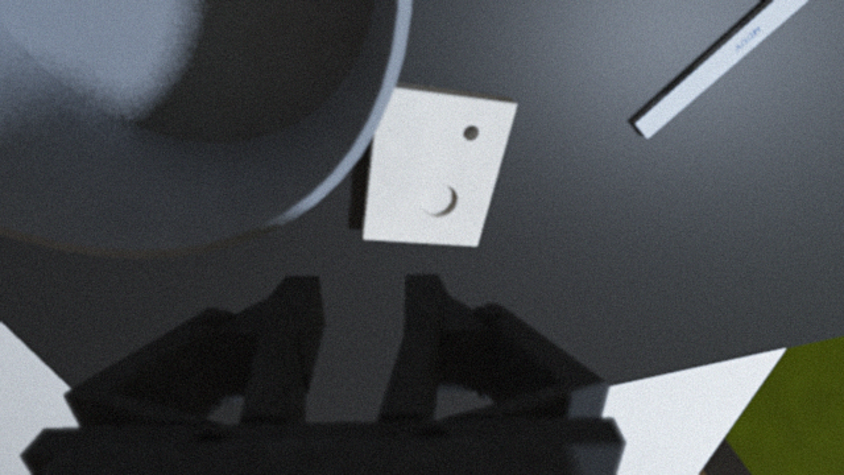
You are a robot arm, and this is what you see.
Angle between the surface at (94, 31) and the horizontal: 0 deg
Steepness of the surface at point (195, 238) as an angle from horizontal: 90 deg
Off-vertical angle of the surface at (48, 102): 2 deg
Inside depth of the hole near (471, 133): 0.008 m
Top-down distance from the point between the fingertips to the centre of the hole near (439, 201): 0.035 m
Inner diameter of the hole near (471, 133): 0.007 m
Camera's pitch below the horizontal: 55 deg
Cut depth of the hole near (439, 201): 0.003 m
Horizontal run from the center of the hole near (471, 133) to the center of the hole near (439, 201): 0.033 m
